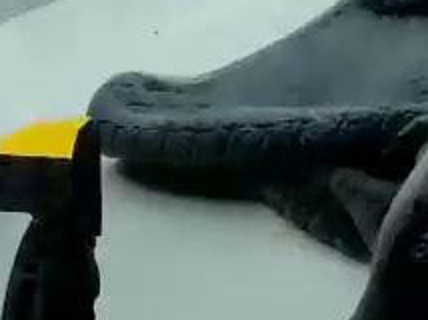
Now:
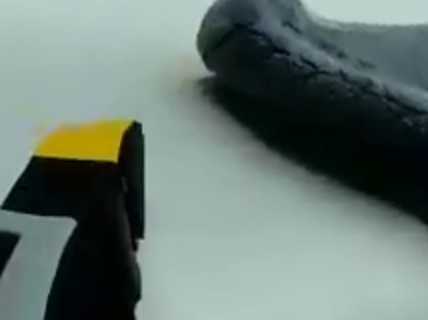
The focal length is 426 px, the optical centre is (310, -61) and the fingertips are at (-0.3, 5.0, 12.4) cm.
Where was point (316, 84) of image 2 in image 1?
[171, 142]
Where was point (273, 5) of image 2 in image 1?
[117, 96]
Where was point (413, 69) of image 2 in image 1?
[277, 82]
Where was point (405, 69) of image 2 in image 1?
[266, 86]
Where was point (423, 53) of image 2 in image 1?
[290, 60]
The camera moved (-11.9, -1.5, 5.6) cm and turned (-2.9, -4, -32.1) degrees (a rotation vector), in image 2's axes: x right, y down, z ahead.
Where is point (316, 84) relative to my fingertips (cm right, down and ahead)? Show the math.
Match in image 1: (171, 142)
Lens distortion: too large to triangulate
Depth ≈ 15.9 cm
Right of the camera ≈ 0.2 cm
Down from the camera ≈ 5.6 cm
From the fingertips = (right, down, depth) − fingertips = (0.2, 5.6, 15.9) − (-0.3, 5.0, 12.4) = (0.5, 0.6, 3.5) cm
Between the fingers? no
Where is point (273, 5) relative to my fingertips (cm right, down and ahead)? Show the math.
Match in image 1: (117, 96)
Lens distortion: too large to triangulate
Depth ≈ 19.4 cm
Right of the camera = (x − centre x) × depth ÷ focal length = (273 − 310) × 19.4 ÷ 426 = -1.7 cm
Down from the camera = (y − centre y) × depth ÷ focal length = (5 − (-61)) × 19.4 ÷ 426 = 3.0 cm
From the fingertips = (right, down, depth) − fingertips = (-1.7, 3.0, 19.4) − (-0.3, 5.0, 12.4) = (-1.4, -2.0, 7.0) cm
Between the fingers? no
